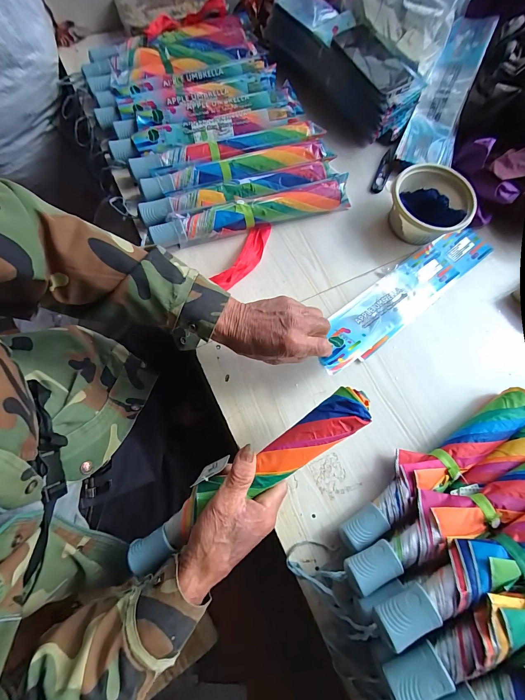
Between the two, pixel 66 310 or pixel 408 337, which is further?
pixel 408 337

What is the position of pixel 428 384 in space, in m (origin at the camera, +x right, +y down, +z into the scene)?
(0.268, 0.056, 0.478)

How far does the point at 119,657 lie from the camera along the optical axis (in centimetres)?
28.0

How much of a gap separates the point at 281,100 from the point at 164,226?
342mm

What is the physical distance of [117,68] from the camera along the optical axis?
0.562m

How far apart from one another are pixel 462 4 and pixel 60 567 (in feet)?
3.772

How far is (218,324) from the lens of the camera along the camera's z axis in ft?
1.180

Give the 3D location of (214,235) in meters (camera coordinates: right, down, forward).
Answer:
(-0.081, -0.195, 0.501)

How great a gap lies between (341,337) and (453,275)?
0.859ft

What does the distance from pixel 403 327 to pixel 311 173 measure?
313 millimetres

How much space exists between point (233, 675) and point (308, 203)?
138.3cm

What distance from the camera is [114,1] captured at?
1.915 feet

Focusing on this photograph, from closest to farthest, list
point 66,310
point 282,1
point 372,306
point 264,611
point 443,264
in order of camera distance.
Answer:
1. point 66,310
2. point 372,306
3. point 443,264
4. point 282,1
5. point 264,611

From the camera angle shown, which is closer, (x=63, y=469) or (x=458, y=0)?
(x=63, y=469)

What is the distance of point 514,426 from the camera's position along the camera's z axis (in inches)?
16.15

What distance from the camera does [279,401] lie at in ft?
1.481

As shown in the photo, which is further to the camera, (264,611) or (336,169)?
(264,611)

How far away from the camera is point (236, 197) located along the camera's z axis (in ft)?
1.653

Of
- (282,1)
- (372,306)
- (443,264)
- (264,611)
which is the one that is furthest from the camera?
(264,611)

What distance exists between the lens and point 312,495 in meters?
0.414

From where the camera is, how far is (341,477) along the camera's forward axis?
42.1 cm

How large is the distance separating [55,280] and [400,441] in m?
0.499

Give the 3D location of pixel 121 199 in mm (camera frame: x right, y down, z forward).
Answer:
(-249, -267, 523)
